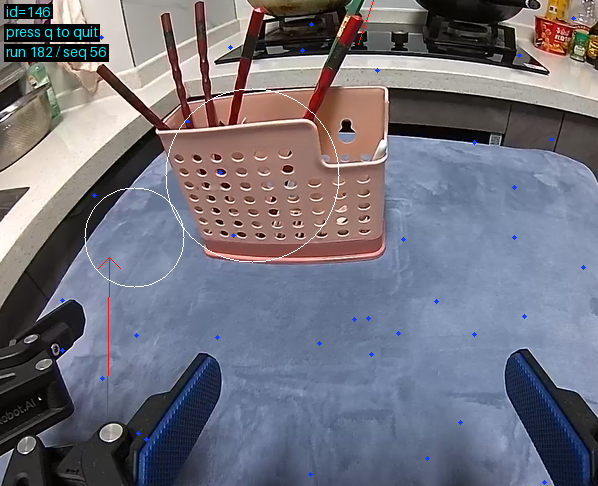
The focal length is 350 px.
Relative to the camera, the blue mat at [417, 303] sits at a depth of 281 mm.
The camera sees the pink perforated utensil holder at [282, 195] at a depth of 284 mm.
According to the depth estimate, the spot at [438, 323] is 263 mm from the camera.
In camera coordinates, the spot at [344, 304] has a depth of 294 mm.
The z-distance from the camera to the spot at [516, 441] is 182 mm.
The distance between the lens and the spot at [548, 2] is 717 mm.
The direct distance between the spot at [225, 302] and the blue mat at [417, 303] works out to 170 mm.
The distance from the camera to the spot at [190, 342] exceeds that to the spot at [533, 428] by 213 mm.
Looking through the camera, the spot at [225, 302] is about 316 mm away.
